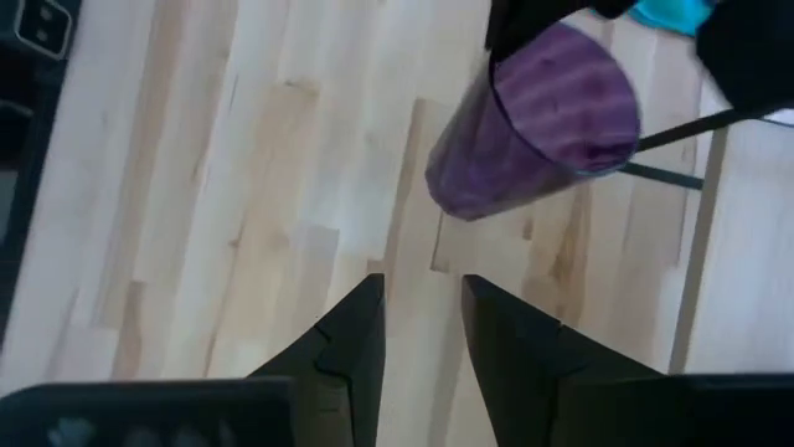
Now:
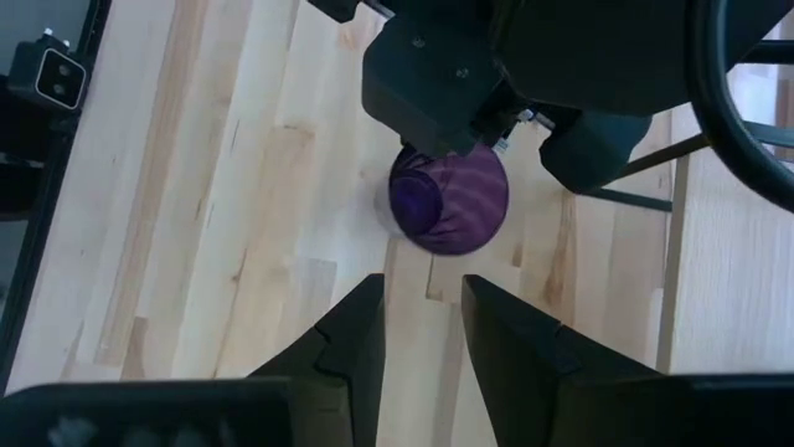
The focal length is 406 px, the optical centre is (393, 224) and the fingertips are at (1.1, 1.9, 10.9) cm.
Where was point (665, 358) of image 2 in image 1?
[682, 349]
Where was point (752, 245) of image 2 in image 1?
[787, 231]
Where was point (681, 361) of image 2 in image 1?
[700, 352]
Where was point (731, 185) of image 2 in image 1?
[771, 164]
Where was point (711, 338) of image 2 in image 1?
[734, 329]
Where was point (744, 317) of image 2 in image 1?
[772, 309]
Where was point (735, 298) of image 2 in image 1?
[763, 287]
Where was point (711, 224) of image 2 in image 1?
[745, 205]
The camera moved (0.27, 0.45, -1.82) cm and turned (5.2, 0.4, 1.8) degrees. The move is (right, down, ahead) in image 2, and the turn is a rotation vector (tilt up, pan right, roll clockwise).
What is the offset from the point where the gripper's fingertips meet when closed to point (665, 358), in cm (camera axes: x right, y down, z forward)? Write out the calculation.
Same point in image 1: (682, 349)
Lens distortion: small
With the camera's turn undone = (682, 349) rotated by (-5.2, -0.4, -1.8) degrees = (691, 380)
Parallax in x = 691 - 665 = 26 px
Pixels from centre = 691 - 393 = 298 px
Depth = (focal length * move right - pixels from centre * move ahead) / parallax = (406 * 0.27 - 298 * (-1.82)) / 26 = (109.62 - (-542.36)) / 26 = 651.98 / 26 = 25.1 cm
Right of the camera ~ 17.1 cm
Down from the camera ~ 8.4 cm
Offset = (right, down, depth) - fingertips = (17.1, 8.4, 25.1) - (1.1, 1.9, 10.9) = (16.0, 6.5, 14.2) cm
Between the fingers? no
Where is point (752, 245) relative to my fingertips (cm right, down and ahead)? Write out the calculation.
Same point in image 1: (787, 231)
Lens distortion: small
With the camera's turn undone = (787, 231) rotated by (-5.2, -0.4, -1.8) degrees = (784, 255)
Parallax in x = 784 - 752 = 32 px
Pixels from centre = 784 - 393 = 391 px
Depth = (focal length * move right - pixels from centre * move ahead) / parallax = (406 * 0.27 - 391 * (-1.82)) / 32 = (109.62 - (-711.62)) / 32 = 821.24 / 32 = 25.7 cm
Right of the camera ~ 23.1 cm
Down from the camera ~ 1.4 cm
Offset = (right, down, depth) - fingertips = (23.1, 1.4, 25.7) - (1.1, 1.9, 10.9) = (22.0, -0.5, 14.8) cm
Between the fingers? no
